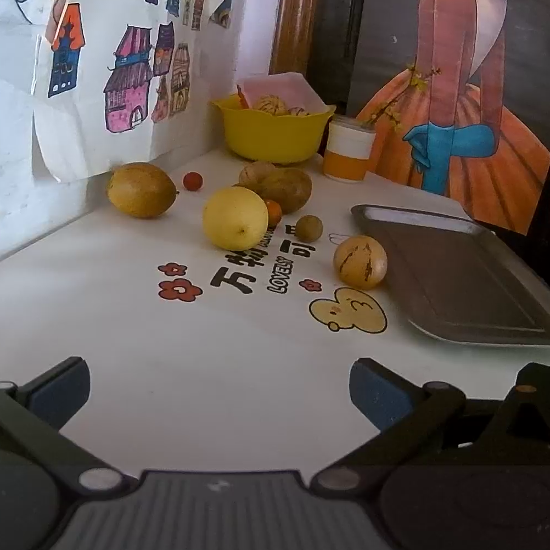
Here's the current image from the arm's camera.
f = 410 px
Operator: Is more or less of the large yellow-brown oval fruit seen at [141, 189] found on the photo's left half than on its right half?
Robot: more
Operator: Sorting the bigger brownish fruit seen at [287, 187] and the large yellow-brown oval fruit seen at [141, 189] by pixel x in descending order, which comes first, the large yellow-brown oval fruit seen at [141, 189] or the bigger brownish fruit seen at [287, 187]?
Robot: the bigger brownish fruit
